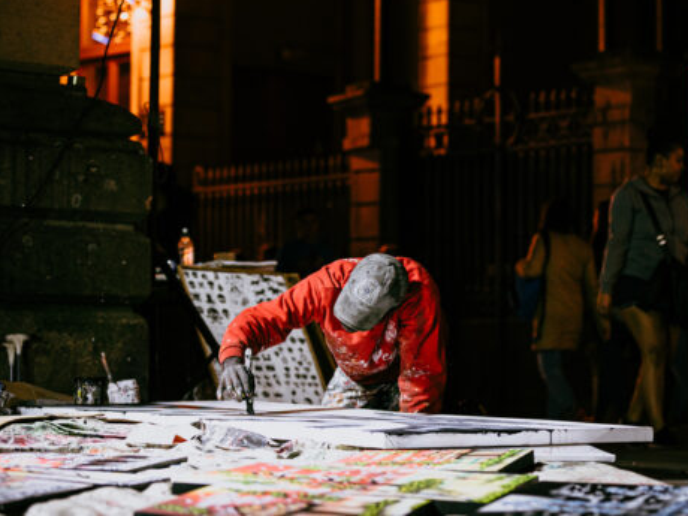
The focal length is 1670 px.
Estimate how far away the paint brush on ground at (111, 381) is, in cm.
730.5
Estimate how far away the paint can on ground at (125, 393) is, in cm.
708.2
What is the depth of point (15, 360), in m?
7.281
